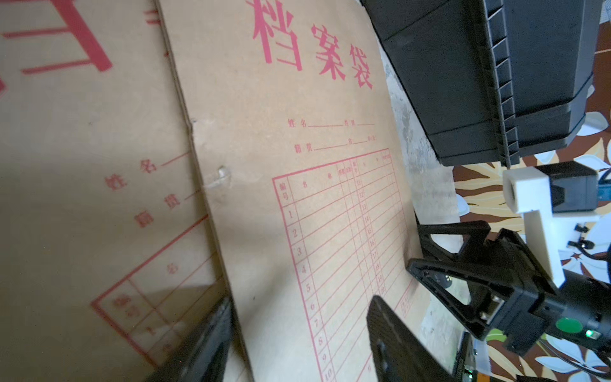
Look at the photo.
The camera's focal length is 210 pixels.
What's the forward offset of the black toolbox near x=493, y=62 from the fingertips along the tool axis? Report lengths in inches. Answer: The gripper's remaining advance to be level with the black toolbox near x=493, y=62 is 8.4 in.
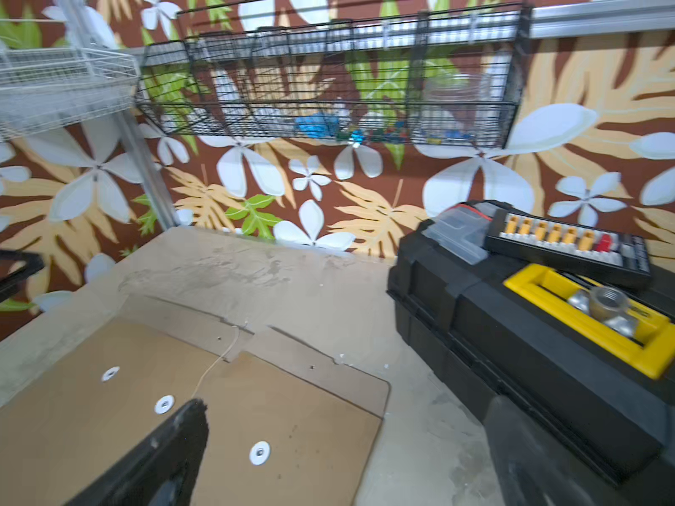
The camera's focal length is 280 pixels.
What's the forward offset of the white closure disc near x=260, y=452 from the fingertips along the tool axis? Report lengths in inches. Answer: The gripper's remaining advance to be level with the white closure disc near x=260, y=452 is 5.8 in.
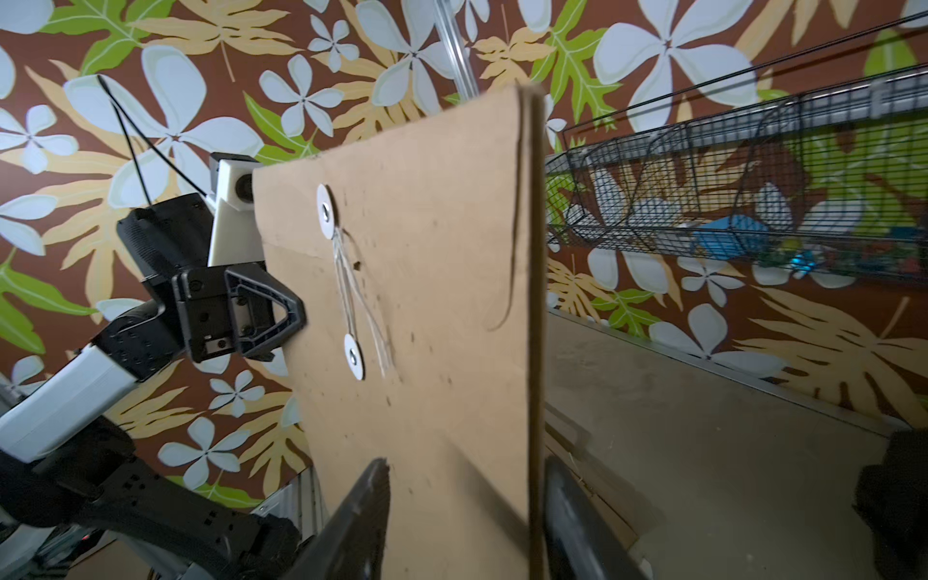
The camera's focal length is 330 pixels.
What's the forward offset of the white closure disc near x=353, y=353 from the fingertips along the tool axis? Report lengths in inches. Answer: The gripper's remaining advance to be level with the white closure disc near x=353, y=353 is 2.9 in.
